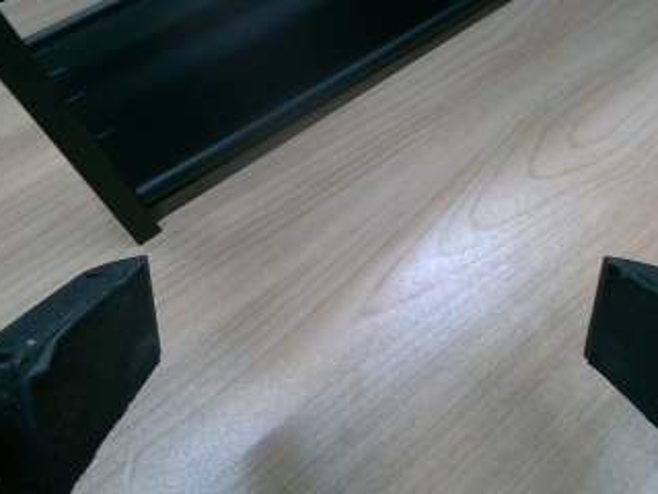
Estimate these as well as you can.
Operator: Pixel (582, 153) or pixel (362, 371), farther from camera?
Robot: Pixel (582, 153).
Operator: Guess how far pixel (85, 293) is from the lens. Use meters.
Robot: 0.08 m.
Operator: Could you estimate how far pixel (377, 445) is from the camera (meters)?
Robot: 0.14 m.
Operator: Quick one: depth of pixel (54, 414) (meters)?
Robot: 0.06 m.
